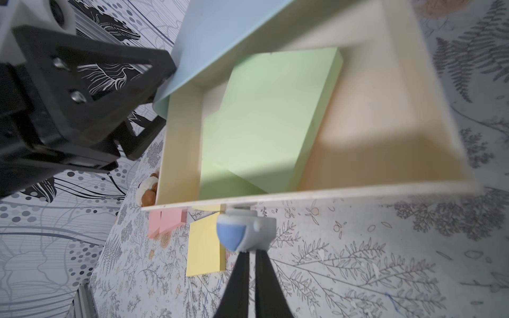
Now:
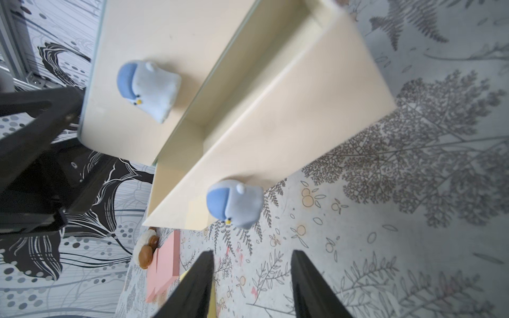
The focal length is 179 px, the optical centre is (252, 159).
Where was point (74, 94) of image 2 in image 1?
[169, 59]
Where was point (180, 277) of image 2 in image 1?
[188, 224]
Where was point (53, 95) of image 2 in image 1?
[152, 55]
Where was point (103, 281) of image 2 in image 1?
[95, 211]
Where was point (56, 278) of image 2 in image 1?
[49, 200]
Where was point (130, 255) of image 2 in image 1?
[123, 194]
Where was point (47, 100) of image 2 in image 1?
[148, 59]
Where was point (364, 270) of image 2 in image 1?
[360, 248]
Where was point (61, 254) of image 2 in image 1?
[55, 180]
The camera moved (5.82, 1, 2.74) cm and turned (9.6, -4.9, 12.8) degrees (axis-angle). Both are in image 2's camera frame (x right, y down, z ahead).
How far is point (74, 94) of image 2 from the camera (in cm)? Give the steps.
In image 1: (169, 59)
Lens distortion: small, but non-square pixels can throw off triangulation
Depth by eye ≈ 12.2 cm
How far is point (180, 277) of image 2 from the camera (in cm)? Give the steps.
In image 1: (188, 224)
Lens distortion: small, but non-square pixels can throw off triangulation
Depth by eye ≈ 29.5 cm
